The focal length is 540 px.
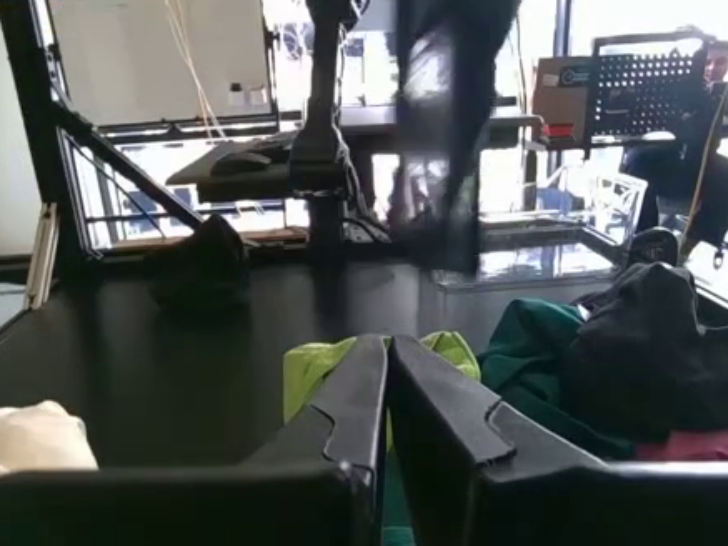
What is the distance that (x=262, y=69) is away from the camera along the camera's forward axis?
3.210 m

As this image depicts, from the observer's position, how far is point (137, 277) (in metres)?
0.724

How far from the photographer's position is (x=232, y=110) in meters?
3.258

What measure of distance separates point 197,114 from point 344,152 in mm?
2852

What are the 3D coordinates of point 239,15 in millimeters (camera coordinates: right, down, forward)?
(-741, -1522, 3126)

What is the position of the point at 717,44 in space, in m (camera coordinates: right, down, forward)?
(1.568, -1.021, 2.437)

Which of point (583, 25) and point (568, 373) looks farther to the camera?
point (583, 25)

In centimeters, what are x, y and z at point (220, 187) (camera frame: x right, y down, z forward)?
(-29.5, -17.6, 109.6)

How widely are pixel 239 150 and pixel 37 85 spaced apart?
1.980 ft

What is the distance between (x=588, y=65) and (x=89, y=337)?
88.40 inches

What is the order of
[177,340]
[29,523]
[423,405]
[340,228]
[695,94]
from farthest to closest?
[695,94], [340,228], [177,340], [423,405], [29,523]

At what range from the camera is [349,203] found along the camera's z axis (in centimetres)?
76.7

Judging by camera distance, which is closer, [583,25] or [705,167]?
[705,167]

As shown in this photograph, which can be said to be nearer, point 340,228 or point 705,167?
point 340,228

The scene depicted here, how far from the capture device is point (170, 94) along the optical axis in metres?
3.213

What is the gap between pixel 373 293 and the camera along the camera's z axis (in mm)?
628

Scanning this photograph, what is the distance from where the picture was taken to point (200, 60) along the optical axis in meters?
3.169

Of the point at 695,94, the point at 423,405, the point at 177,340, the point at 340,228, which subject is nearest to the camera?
the point at 423,405

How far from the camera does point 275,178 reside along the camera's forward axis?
109.2 centimetres

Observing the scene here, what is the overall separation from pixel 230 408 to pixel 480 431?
380 millimetres

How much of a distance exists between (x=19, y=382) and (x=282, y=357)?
0.774ft

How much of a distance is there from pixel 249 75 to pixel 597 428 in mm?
3246

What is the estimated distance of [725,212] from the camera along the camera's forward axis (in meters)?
2.586
